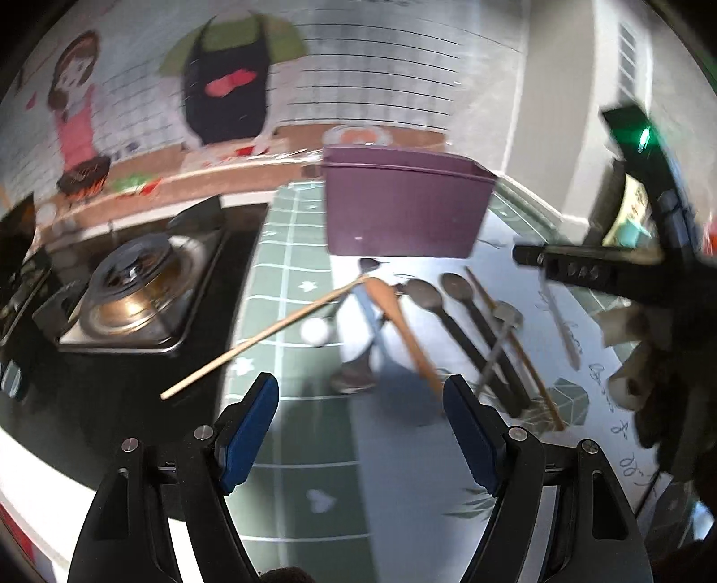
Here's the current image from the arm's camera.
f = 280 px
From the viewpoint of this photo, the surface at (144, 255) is 23 centimetres away.
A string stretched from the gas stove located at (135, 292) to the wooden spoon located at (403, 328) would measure 25 centimetres.
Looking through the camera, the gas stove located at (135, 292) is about 20 centimetres away.
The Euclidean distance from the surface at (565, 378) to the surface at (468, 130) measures 46 centimetres.
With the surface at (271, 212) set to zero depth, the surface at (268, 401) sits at -27 centimetres.
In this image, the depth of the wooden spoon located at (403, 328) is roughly 22 centimetres.
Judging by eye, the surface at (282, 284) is 26 centimetres from the camera.
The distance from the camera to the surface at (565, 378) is 19 centimetres.
